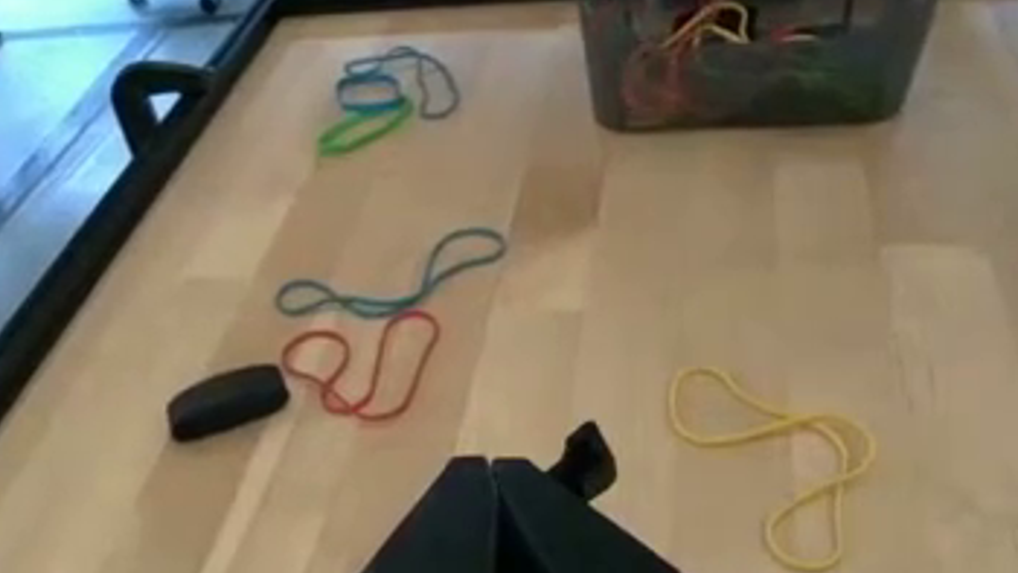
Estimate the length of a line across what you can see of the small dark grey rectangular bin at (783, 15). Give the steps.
Actual size ≈ 18.4 cm
Opposite edges: (582, 34), (936, 2)
Size in pixels = √((936 - 582)² + (34 - 2)²) = 355 px
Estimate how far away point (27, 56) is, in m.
3.112
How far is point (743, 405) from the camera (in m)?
0.408
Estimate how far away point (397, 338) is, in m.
0.479
